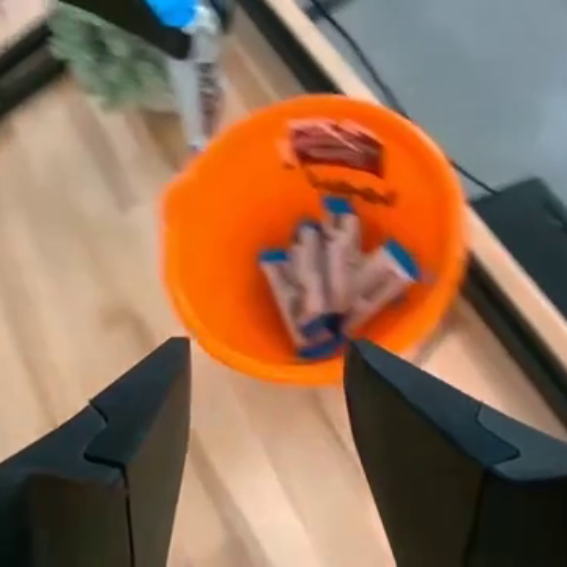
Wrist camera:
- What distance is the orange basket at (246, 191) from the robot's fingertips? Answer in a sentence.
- Measured at the fingertips, my distance to the orange basket is 25.6cm.
